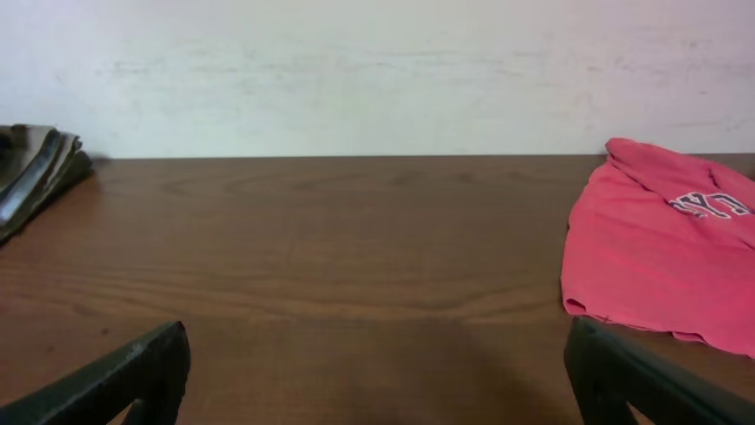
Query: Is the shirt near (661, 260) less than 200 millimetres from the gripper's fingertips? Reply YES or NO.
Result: NO
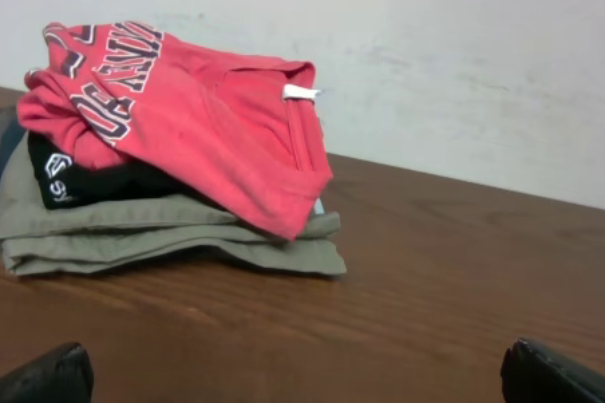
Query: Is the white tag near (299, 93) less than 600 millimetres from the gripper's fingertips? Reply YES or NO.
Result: YES
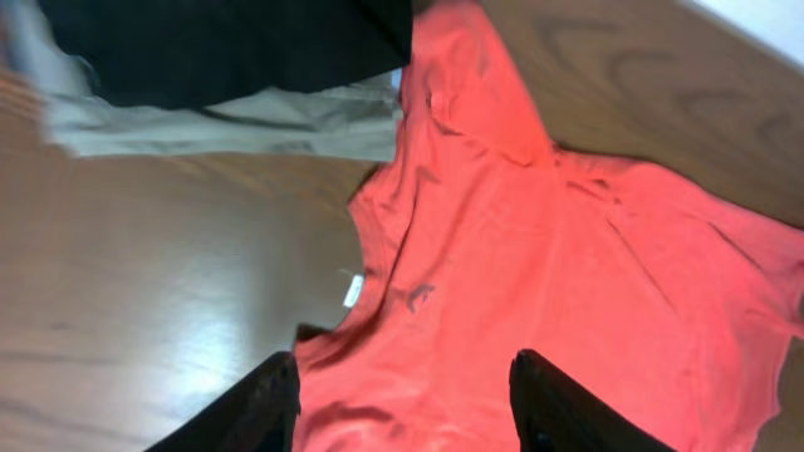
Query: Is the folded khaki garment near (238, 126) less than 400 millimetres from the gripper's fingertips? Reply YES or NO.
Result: YES
